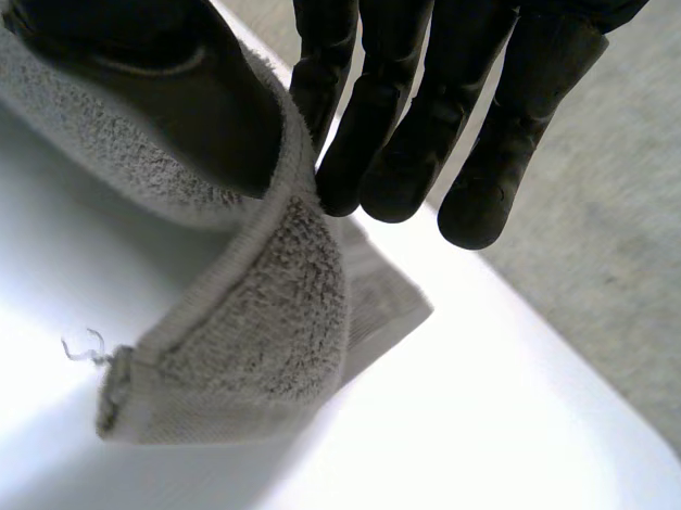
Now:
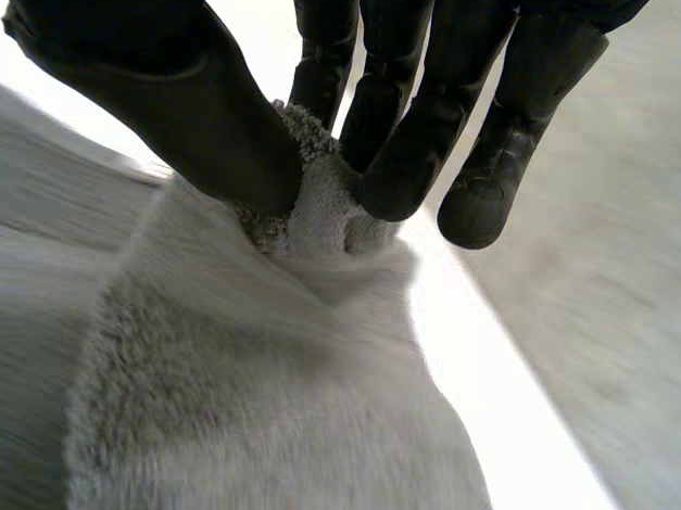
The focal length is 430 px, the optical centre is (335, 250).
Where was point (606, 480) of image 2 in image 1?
[497, 268]
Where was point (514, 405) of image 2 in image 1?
[409, 227]
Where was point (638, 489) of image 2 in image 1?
[518, 266]
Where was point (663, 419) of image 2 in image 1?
[526, 206]
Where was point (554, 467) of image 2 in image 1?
[448, 264]
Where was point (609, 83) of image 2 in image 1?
out of view
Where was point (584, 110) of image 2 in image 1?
out of view
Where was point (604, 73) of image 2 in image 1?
out of view
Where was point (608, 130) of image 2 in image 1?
out of view
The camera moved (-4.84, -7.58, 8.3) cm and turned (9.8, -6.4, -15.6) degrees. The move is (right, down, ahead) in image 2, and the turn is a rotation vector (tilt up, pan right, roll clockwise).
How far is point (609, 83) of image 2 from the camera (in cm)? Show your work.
In image 1: out of view, so can't triangulate
Estimated depth ~ 57.4 cm
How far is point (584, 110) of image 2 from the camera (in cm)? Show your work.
In image 1: out of view, so can't triangulate
Estimated depth ~ 58.9 cm
